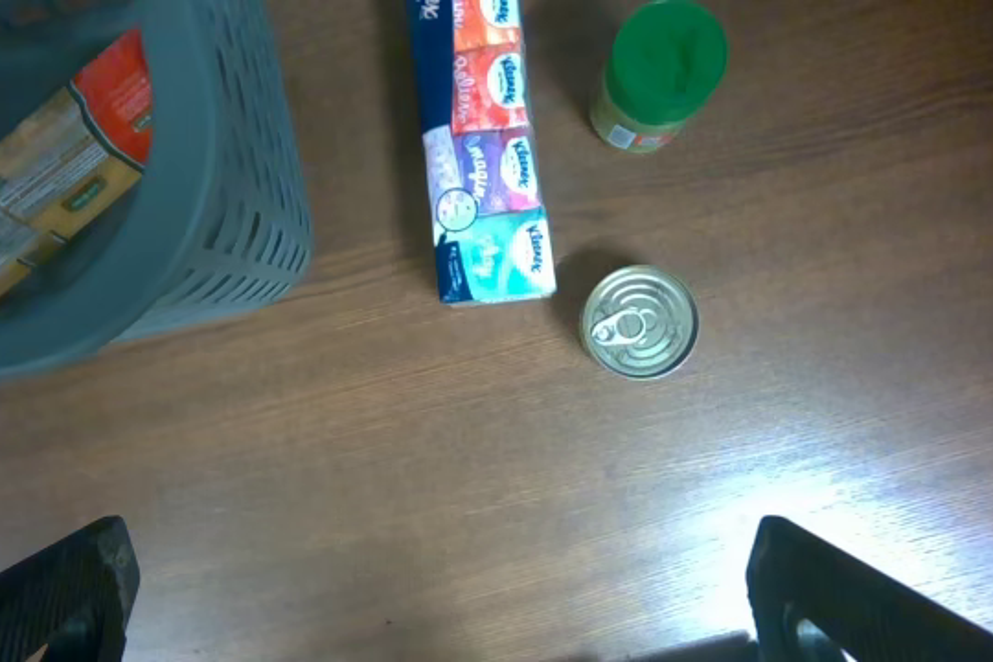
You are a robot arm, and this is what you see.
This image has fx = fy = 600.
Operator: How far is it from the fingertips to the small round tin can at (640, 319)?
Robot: 33.0 cm
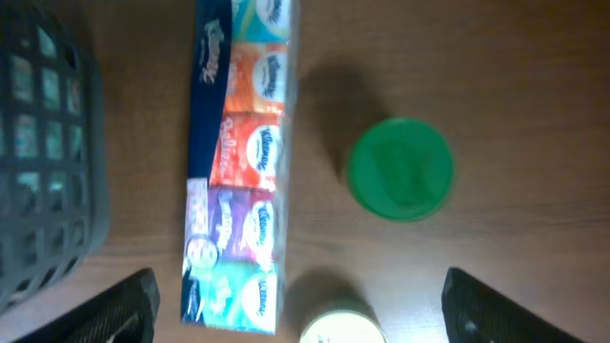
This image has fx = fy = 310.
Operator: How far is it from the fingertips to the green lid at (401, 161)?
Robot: 12.5 cm
